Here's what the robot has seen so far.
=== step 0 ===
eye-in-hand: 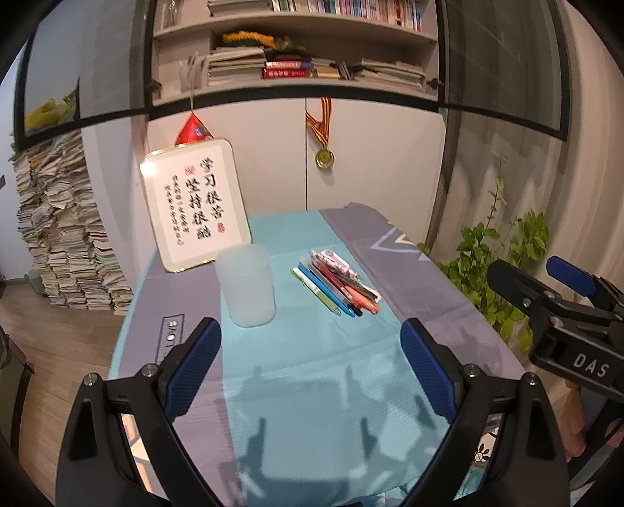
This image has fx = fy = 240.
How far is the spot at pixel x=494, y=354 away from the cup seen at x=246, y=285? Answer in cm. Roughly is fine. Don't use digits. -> Thirty-six centimetres.
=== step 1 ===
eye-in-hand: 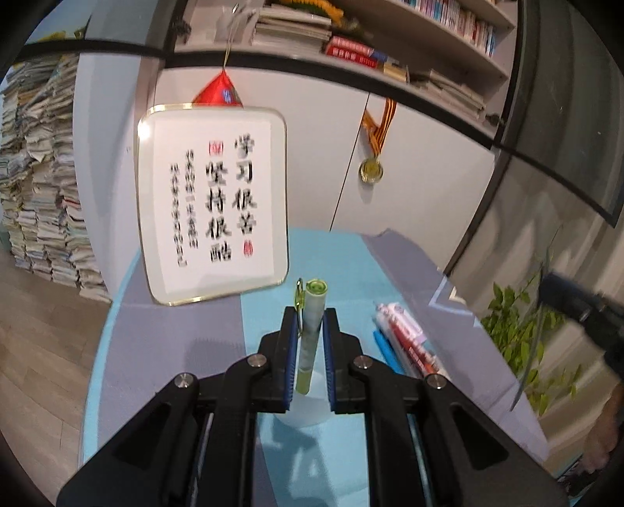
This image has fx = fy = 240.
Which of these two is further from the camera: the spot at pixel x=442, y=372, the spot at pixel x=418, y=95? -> The spot at pixel x=418, y=95.
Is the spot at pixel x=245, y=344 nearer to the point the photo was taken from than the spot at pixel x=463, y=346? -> Yes.
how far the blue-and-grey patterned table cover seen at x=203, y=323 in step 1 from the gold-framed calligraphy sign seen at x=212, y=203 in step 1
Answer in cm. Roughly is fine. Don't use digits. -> Fourteen centimetres.
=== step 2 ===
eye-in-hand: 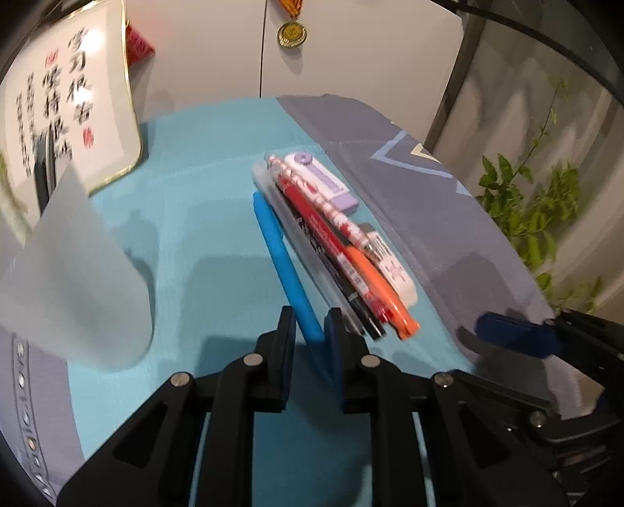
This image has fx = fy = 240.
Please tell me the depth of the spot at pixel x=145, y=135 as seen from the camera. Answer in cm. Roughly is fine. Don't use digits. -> Twenty-three centimetres.
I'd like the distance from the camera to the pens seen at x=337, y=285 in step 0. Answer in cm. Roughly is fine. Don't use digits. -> Thirty-seven centimetres.
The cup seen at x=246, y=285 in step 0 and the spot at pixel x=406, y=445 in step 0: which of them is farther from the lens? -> The cup seen at x=246, y=285 in step 0.
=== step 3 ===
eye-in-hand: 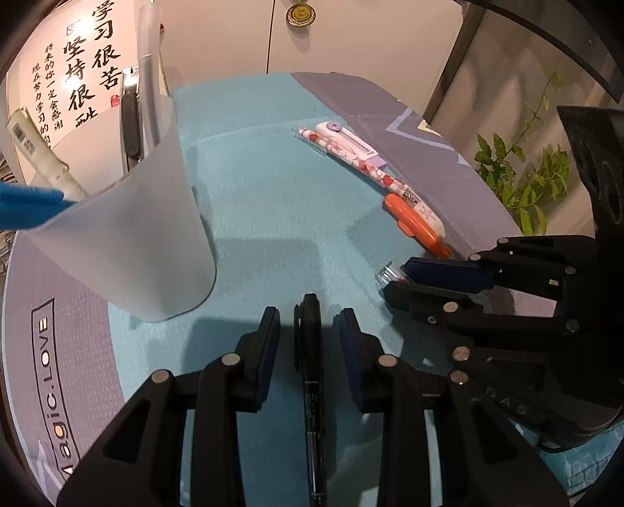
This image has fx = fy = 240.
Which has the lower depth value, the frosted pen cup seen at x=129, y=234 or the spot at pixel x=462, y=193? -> The frosted pen cup seen at x=129, y=234.
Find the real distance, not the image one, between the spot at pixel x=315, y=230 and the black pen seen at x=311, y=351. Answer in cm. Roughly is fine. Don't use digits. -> Eight centimetres.
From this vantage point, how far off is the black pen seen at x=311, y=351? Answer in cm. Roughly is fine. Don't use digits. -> Eleven centimetres.
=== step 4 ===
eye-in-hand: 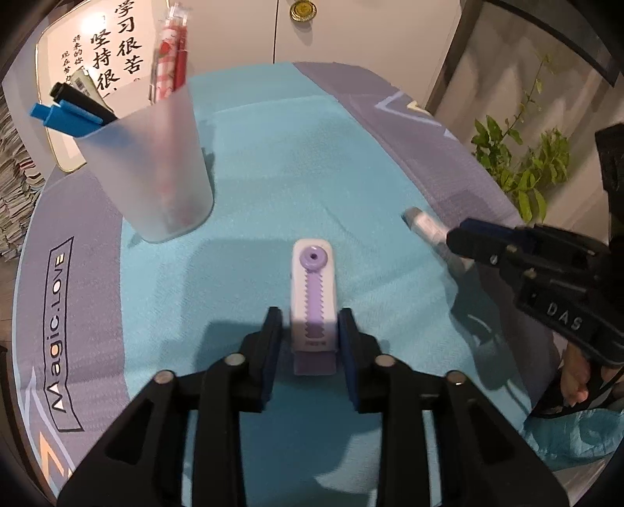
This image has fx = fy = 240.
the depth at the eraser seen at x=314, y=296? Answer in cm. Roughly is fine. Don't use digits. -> Twelve centimetres.
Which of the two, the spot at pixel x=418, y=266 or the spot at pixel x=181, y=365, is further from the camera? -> The spot at pixel x=418, y=266.
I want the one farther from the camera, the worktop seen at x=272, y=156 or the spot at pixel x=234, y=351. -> The worktop seen at x=272, y=156.
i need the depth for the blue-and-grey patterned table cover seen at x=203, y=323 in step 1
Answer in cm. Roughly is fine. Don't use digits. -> Twenty-five centimetres.
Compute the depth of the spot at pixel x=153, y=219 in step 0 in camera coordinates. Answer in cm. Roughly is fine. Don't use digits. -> Thirty-eight centimetres.
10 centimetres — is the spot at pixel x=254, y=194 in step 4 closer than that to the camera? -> No.
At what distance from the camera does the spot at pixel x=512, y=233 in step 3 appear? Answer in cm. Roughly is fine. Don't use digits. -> Twenty centimetres.
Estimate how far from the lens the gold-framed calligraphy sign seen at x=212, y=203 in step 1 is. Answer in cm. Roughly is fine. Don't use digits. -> Twenty-six centimetres.
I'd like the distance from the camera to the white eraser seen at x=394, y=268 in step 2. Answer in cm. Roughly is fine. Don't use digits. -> Fourteen centimetres.
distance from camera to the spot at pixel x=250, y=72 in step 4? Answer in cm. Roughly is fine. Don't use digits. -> Thirty centimetres.
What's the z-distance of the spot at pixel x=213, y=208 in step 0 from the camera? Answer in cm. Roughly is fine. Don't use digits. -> Forty-three centimetres.
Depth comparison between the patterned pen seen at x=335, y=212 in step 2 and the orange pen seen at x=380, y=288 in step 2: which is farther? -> The patterned pen.
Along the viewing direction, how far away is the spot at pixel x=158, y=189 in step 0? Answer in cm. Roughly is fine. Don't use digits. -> Thirty-seven centimetres.
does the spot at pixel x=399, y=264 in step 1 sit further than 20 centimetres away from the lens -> Yes.
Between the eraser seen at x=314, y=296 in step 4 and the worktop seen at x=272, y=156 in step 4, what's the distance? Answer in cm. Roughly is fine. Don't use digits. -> Thirteen centimetres.
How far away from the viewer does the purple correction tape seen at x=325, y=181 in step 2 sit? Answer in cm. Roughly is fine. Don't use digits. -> Eighteen centimetres.
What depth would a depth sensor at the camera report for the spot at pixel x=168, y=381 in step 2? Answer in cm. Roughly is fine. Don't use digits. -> Six centimetres.
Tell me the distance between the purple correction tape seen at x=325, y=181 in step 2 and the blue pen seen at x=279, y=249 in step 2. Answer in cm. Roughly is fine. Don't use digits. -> Seven centimetres.
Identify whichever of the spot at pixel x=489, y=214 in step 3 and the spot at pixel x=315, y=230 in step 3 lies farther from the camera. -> The spot at pixel x=489, y=214 in step 3.
